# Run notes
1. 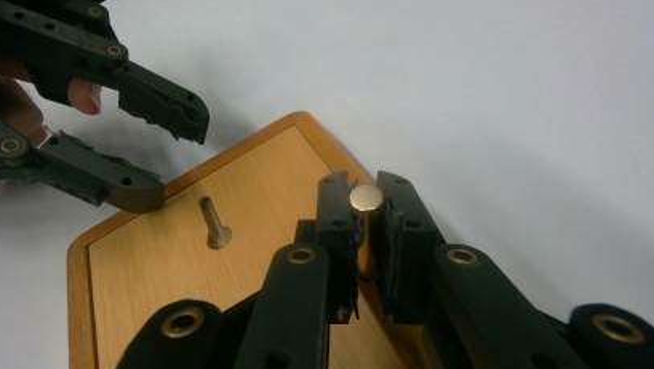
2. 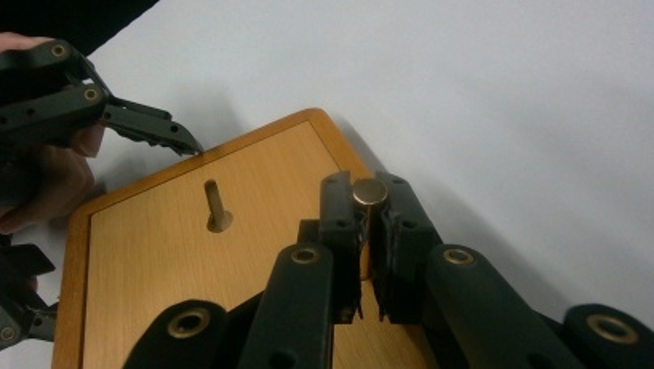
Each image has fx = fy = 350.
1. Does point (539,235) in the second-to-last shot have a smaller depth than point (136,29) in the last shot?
Yes.
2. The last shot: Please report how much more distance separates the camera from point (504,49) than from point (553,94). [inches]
0.8 inches.
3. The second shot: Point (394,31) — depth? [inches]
7.6 inches.
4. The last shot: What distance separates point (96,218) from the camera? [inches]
5.4 inches.
